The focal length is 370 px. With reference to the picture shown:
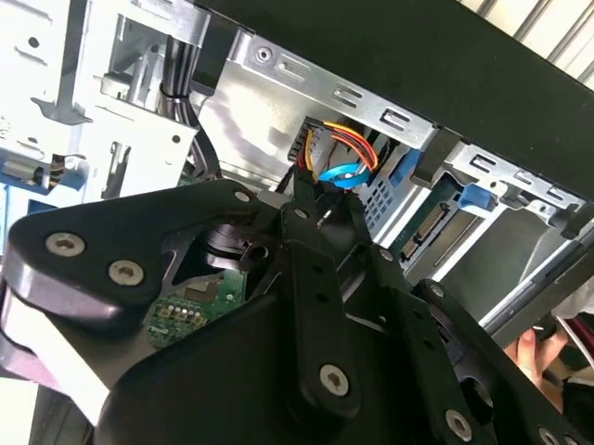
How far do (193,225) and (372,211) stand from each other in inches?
6.23

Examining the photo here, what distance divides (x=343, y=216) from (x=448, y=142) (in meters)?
0.05

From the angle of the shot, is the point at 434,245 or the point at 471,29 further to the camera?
the point at 434,245

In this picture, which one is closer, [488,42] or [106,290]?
[106,290]

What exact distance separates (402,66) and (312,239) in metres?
0.07

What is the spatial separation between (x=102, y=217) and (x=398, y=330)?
0.235 ft

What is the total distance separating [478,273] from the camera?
0.869 ft

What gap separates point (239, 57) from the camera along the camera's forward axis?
12.4cm

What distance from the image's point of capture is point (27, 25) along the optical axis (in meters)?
0.12

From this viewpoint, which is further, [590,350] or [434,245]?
[590,350]

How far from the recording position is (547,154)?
0.15 m

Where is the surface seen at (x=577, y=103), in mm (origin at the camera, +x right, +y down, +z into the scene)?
(108, -45, 139)

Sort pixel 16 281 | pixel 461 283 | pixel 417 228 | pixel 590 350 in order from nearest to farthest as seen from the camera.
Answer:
pixel 16 281
pixel 417 228
pixel 461 283
pixel 590 350

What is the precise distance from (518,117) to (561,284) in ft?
0.37

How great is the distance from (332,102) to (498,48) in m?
0.06

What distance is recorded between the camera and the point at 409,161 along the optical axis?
0.693 feet

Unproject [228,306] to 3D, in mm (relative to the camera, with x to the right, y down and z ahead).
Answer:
(-74, 95, 411)

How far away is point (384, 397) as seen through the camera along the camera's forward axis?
7.3 cm

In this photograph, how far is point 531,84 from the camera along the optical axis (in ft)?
0.44

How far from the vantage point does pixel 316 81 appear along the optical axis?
129 millimetres

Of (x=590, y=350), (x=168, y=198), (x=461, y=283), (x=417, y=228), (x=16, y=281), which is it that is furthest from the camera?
(x=590, y=350)

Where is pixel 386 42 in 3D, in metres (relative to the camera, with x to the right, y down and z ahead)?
(0.030, -0.059, 0.121)

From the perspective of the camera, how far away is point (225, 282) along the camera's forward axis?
0.39m
